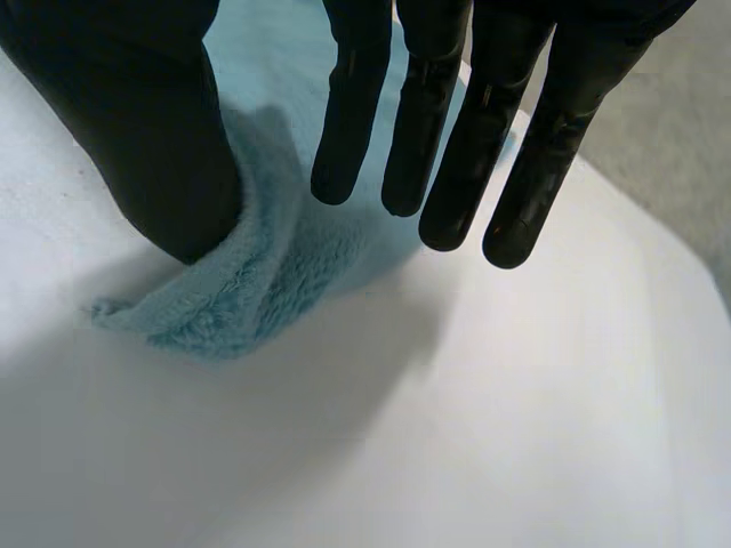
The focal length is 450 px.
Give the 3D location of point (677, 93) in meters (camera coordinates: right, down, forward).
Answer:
(0.369, -0.207, 0.519)

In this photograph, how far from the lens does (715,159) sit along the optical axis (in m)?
0.532

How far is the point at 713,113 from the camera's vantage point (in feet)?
1.687

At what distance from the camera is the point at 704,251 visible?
0.579 m

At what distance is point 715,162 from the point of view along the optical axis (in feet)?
1.751

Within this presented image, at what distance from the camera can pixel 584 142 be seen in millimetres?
583

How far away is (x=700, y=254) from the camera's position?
582 mm

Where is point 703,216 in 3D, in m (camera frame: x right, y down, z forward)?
(0.432, -0.068, 0.563)

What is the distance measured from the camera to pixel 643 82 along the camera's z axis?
0.529 metres

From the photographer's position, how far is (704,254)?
58.0 centimetres

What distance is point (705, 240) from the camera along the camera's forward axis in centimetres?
57.4
